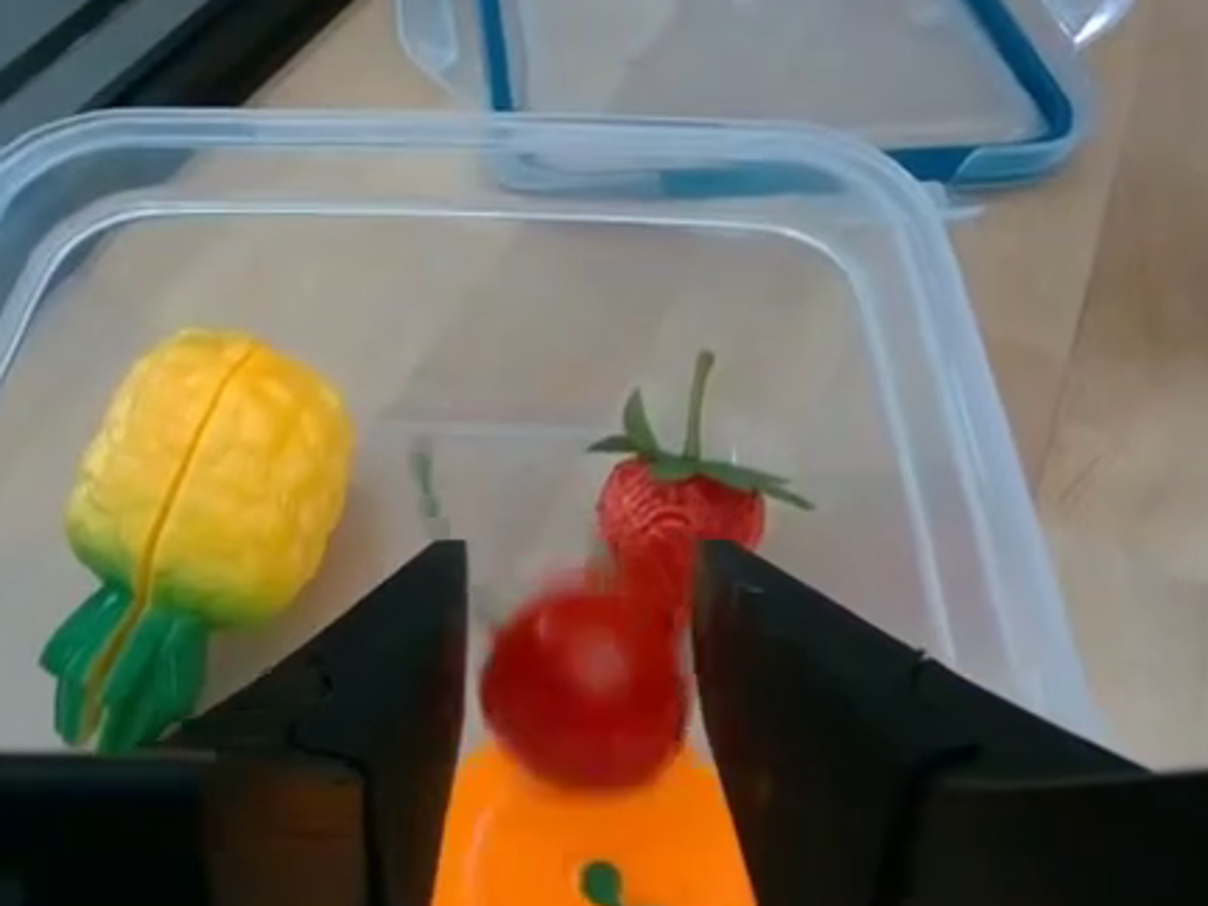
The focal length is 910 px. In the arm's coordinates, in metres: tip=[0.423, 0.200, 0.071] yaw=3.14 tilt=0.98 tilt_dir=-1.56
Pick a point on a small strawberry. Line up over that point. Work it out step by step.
Small strawberry: at (678, 501)
Where the gripper would land: (564, 764)
Gap right in the picture ≈ 0.021 m
Gap up in the picture ≈ 0.039 m
Picture right, in the arm's axes = (cos(yaw), sin(yaw)) = (cos(3.14), sin(3.14)) = (-1.000, 0.002)
Picture up, in the arm's axes = (-sin(yaw), cos(yaw)) = (-0.002, -1.000)
Move = gap right · picture right + gap up · picture up = 0.021 · (-1.000, 0.002) + 0.039 · (-0.002, -1.000) = (-0.021, -0.039) m
New position = tip + move = (0.423, 0.200) + (-0.021, -0.039) = (0.402, 0.161) m
Distance to move = √((-0.021)² + (-0.039)²) = 0.044 m
Already lined up (within 0.02 m)? 0.044 ≥ 0.02, so no
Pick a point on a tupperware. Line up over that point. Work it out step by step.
Tupperware: at (896, 26)
Where the gripper would land: (564, 764)
Gap right in the picture ≈ 0.113 m
Gap up in the picture ≈ 0.221 m
Picture right, in the arm's axes = (cos(yaw), sin(yaw)) = (cos(3.14), sin(3.14)) = (-1.000, 0.002)
Picture up, in the arm's axes = (-sin(yaw), cos(yaw)) = (-0.002, -1.000)
Move = gap right · picture right + gap up · picture up = 0.113 · (-1.000, 0.002) + 0.221 · (-0.002, -1.000) = (-0.113, -0.221) m
New position = tip + move = (0.423, 0.200) + (-0.113, -0.221) = (0.310, -0.021) m
Distance to move = √((-0.113)² + (-0.221)²) = 0.248 m
Already lined up (within 0.02 m)? 0.248 ≥ 0.02, so no
